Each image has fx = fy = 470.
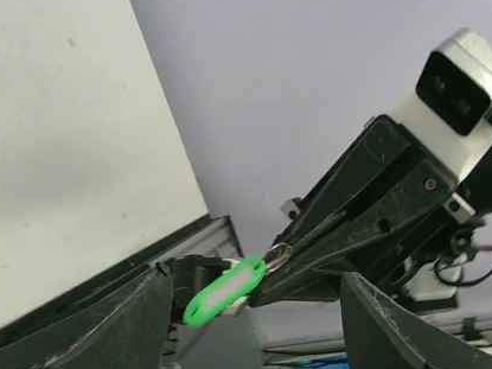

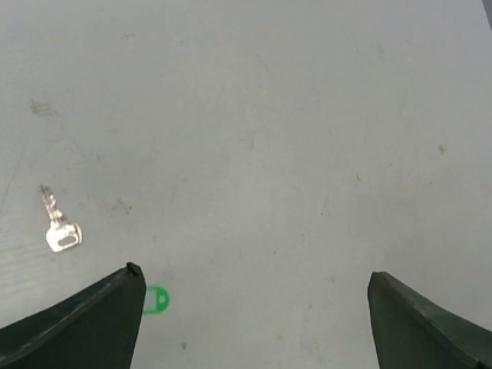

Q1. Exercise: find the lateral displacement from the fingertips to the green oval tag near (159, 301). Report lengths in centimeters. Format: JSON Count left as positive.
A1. {"left_cm": 8.9}

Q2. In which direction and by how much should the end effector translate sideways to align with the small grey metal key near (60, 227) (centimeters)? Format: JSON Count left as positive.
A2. {"left_cm": 16.1}

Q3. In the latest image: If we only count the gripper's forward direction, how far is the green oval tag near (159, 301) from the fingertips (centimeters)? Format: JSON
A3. {"result_cm": 11.7}

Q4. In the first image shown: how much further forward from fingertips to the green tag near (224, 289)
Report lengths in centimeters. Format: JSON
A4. {"result_cm": 3.7}

